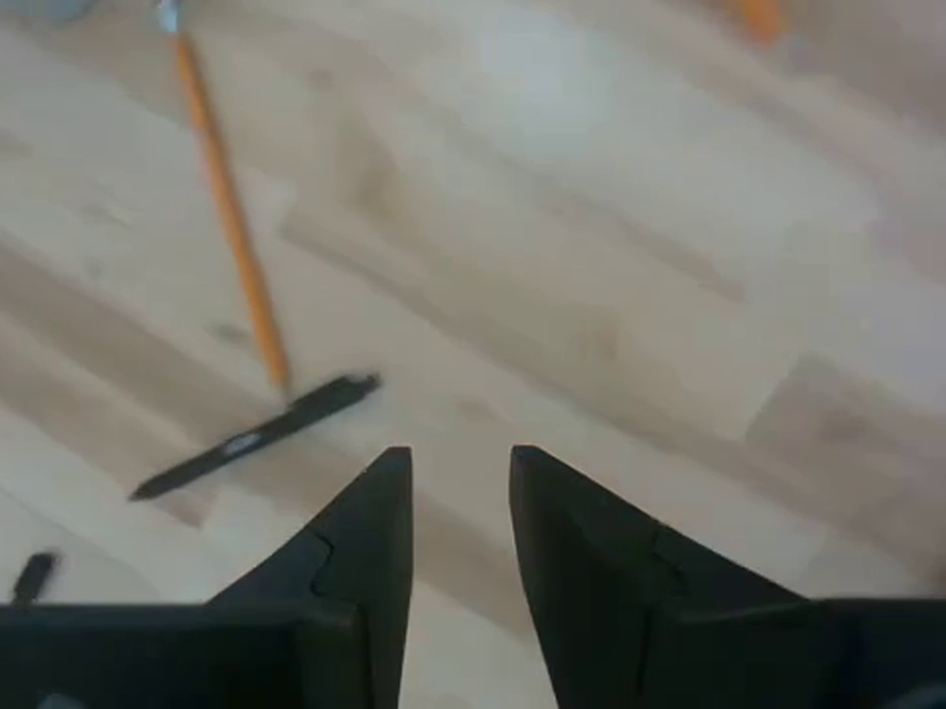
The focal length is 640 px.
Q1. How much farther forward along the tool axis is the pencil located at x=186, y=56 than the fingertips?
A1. Looks like 21.0 cm.

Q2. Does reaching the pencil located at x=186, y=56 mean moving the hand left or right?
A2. Left, as far as I can tell.

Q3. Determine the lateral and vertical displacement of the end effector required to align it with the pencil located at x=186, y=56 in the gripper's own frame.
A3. Move the gripper 10.5 cm left and 8.1 cm up.

